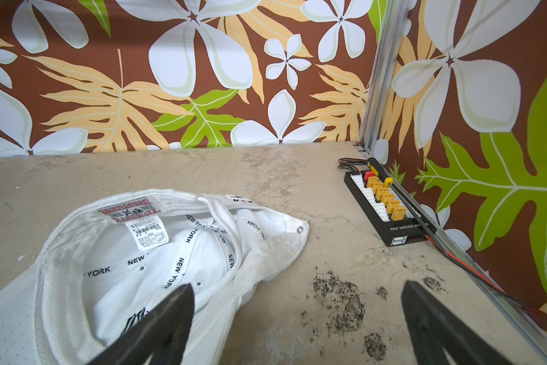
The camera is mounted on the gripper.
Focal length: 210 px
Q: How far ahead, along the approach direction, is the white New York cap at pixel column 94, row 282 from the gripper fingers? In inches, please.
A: 2.9 in
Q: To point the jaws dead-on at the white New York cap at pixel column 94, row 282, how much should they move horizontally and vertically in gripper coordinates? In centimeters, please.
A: 19.3 cm to the left; 8.8 cm down
